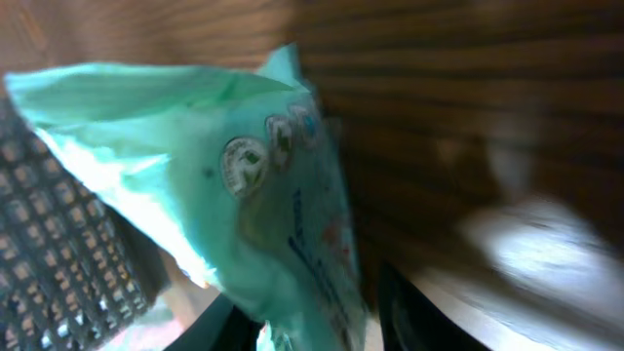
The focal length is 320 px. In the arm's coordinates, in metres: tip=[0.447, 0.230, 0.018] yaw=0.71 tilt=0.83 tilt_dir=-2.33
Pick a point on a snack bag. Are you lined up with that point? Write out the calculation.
Snack bag: at (196, 142)
Where the gripper would land if lowered vertically: (344, 264)
Offset right in the image ≈ -0.006 m
Offset up in the image ≈ 0.053 m
Image right, in the arm's axes = (cos(yaw), sin(yaw)) = (cos(0.71), sin(0.71)) = (0.758, 0.652)
Image up, in the arm's axes = (-sin(yaw), cos(yaw)) = (-0.652, 0.758)
Move = offset right × image right + offset up × image up = -0.006 × (0.758, 0.652) + 0.053 × (-0.652, 0.758) = (-0.039, 0.036) m
New position = tip + move = (0.447, 0.230) + (-0.039, 0.036) = (0.408, 0.266) m
Distance to move = √((-0.039)² + 0.036²) = 0.053 m
Lined up (within 0.02 m)? 0.053 ≥ 0.02, so no
